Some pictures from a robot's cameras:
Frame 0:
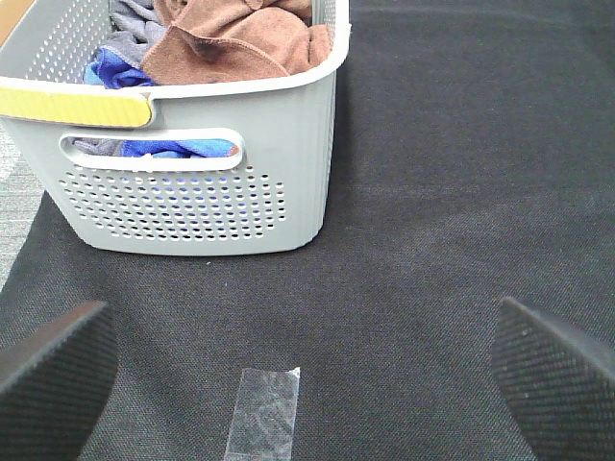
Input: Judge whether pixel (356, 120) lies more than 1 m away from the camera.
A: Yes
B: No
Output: B
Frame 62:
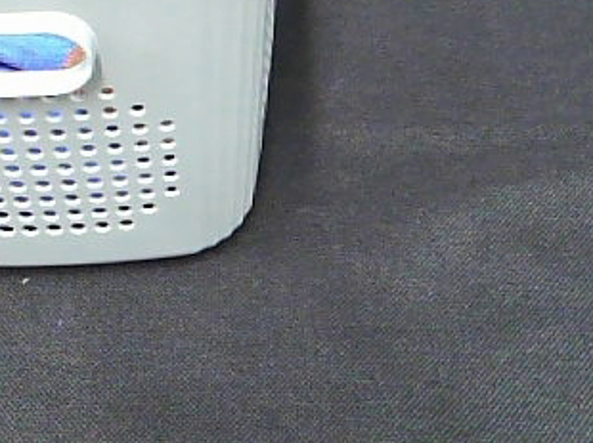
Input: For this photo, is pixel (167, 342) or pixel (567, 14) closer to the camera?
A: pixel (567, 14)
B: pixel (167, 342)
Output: B
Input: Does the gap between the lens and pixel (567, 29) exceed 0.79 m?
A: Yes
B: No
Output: B
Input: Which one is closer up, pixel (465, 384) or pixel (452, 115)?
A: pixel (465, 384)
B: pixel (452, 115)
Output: A
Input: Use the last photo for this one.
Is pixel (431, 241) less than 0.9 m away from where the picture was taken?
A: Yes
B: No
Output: A
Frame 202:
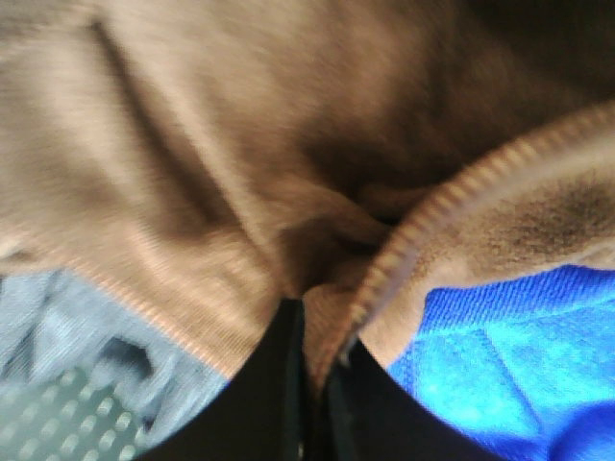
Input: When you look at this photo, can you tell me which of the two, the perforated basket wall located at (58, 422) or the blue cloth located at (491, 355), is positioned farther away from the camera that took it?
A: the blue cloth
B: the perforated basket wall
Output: B
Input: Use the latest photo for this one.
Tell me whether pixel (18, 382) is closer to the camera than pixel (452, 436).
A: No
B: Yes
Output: A
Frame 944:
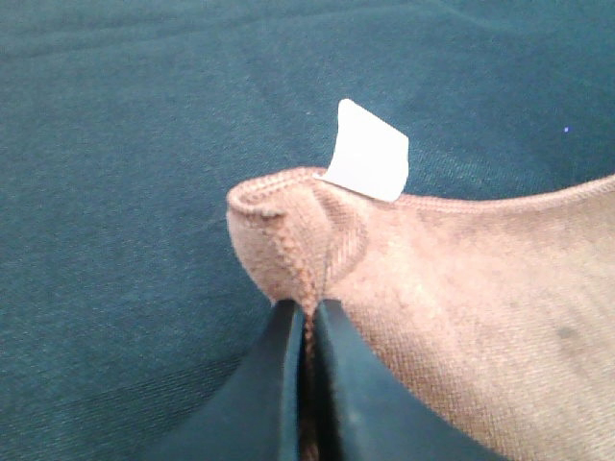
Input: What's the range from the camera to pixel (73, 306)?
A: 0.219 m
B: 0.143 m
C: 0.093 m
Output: A
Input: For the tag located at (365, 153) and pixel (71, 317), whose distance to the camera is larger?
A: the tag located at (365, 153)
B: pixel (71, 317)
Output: A
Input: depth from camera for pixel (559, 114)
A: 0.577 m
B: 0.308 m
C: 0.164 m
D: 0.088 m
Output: B
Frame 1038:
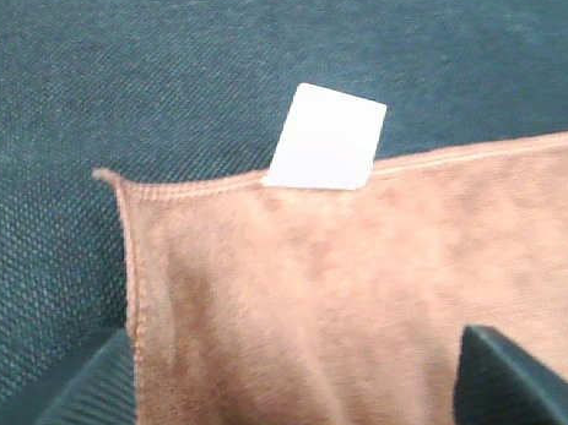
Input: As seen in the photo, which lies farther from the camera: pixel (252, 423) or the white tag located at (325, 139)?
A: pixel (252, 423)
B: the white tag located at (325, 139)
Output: B
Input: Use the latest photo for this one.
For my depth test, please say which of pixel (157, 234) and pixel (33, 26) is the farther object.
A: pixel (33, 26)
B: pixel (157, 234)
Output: A
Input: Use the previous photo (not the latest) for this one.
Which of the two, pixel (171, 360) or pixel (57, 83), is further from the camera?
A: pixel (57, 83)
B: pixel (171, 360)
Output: A
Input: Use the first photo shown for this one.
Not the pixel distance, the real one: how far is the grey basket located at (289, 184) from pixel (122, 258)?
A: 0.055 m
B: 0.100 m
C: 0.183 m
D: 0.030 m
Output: C
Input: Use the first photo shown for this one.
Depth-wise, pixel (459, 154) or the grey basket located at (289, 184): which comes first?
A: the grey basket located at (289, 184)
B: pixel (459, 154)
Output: A
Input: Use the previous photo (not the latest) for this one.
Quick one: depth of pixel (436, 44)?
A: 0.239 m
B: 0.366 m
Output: B
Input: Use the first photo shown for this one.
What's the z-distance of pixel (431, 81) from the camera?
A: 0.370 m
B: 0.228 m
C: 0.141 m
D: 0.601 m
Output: D
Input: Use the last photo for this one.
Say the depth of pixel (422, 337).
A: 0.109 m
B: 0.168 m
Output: B
